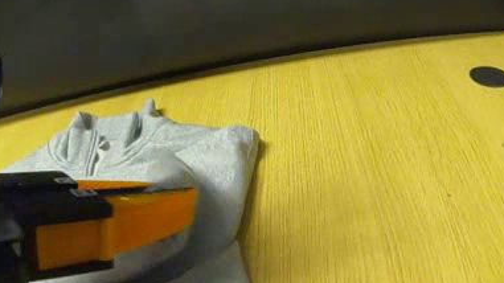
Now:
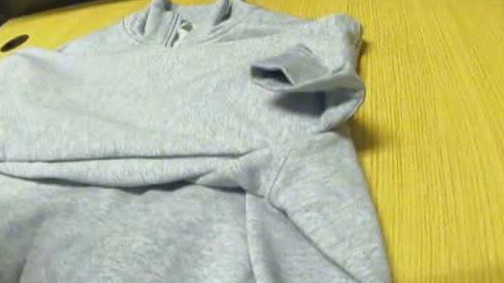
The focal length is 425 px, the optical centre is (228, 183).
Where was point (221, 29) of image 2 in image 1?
[133, 150]
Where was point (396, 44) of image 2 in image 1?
[291, 138]
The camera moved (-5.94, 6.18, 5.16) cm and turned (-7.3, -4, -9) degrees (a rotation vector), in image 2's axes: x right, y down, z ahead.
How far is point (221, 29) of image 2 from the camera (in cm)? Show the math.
Match in image 1: (133, 150)
Lens distortion: too large to triangulate
Depth by eye ≈ 43.5 cm
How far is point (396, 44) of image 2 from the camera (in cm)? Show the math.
Match in image 1: (291, 138)
Lens distortion: too large to triangulate
Depth by eye ≈ 38.7 cm
